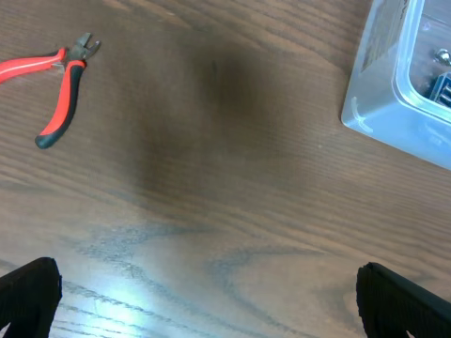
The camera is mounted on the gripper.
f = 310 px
Operator: which way to nudge the arm for the container at [398, 109], left or right
Robot: The side of the gripper that the container at [398, 109] is on is the right.
Operator: Forward distance along the gripper's pointing direction, fingertips to the container at [398, 109]? (Unit: centimetres) No need to be exact.
Robot: For the fingertips to be even with the container at [398, 109], the arm must advance 15 centimeters.
Operator: How much should the end effector move right or left, up or down, and forward or back to get to the red pliers at [69, 56]? (Unit: centimetres) No need to be exact.
Robot: In the end effector's own frame, reaching the red pliers at [69, 56] takes a move of 13 centimeters to the left, 4 centimeters up and 22 centimeters forward.
